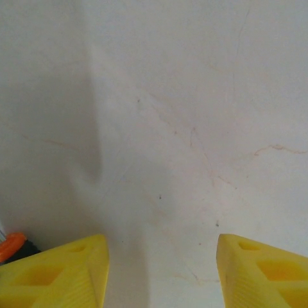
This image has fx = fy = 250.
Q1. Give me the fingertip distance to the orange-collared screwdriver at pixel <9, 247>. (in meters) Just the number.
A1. 0.051

